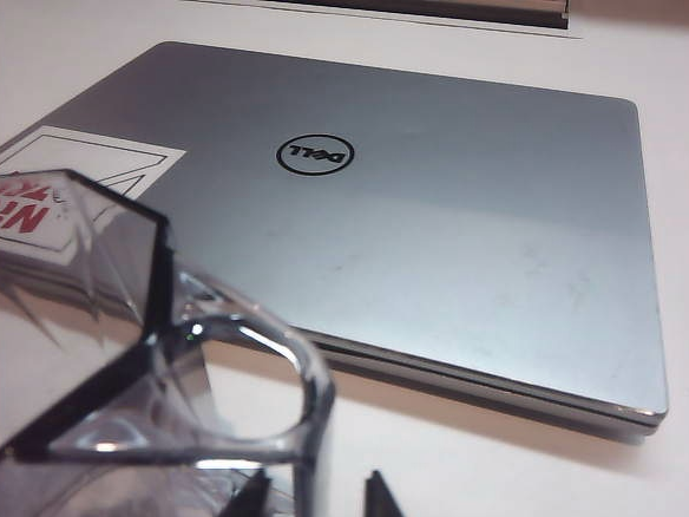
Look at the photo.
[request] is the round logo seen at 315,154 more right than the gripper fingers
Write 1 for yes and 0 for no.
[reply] 0
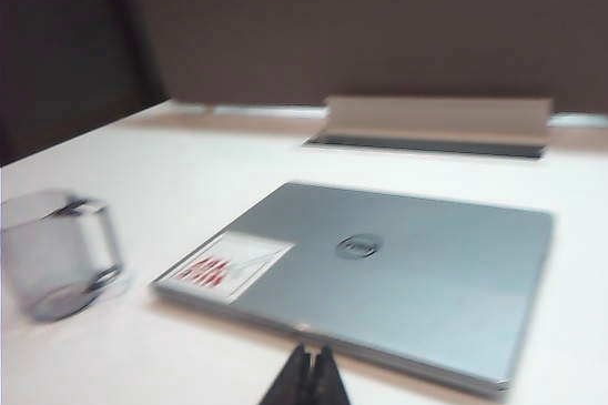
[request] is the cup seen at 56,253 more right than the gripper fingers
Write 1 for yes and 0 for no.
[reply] 0
